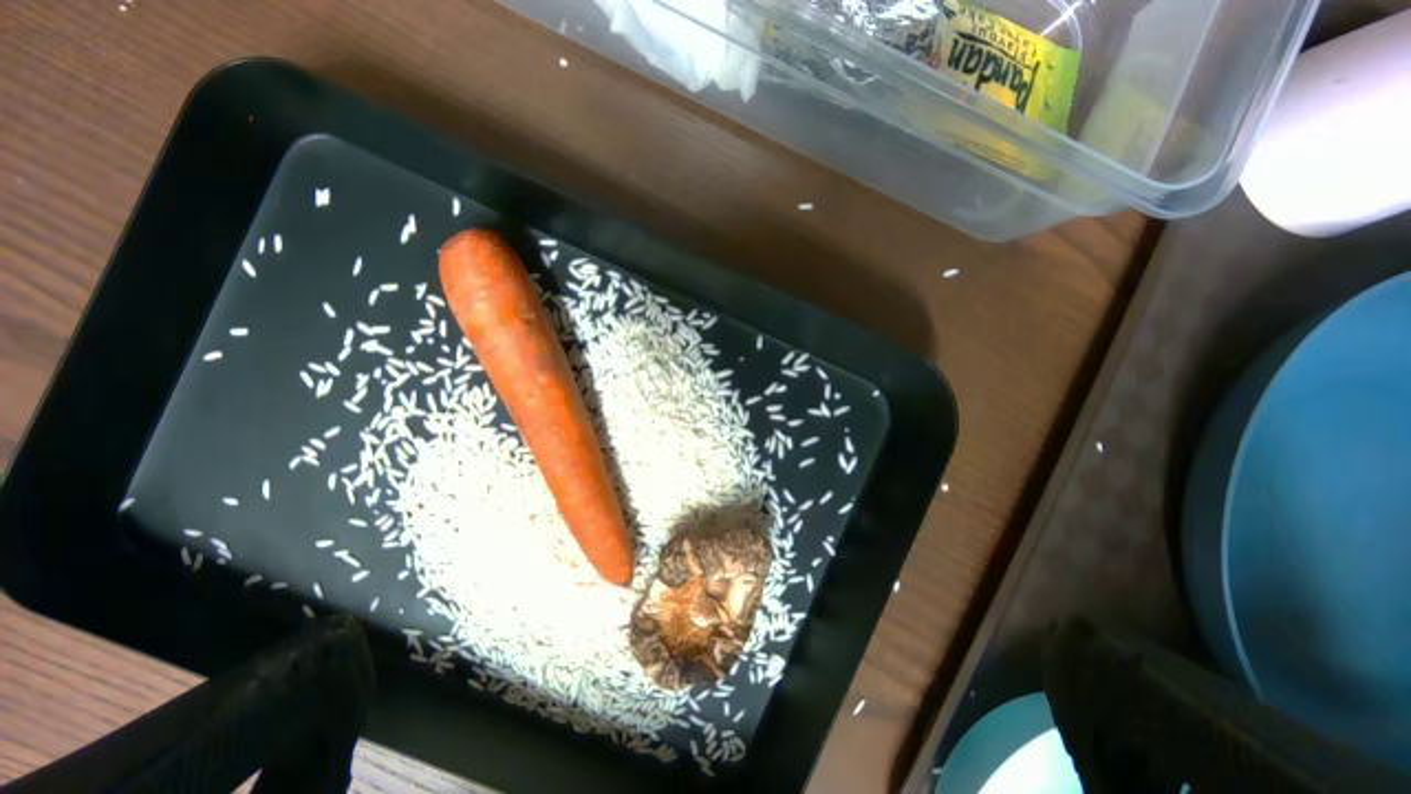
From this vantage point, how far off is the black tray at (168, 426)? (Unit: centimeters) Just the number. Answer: 25.6
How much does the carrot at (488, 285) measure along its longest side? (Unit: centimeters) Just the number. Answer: 12.7
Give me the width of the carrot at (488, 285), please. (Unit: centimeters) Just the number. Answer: 2.3
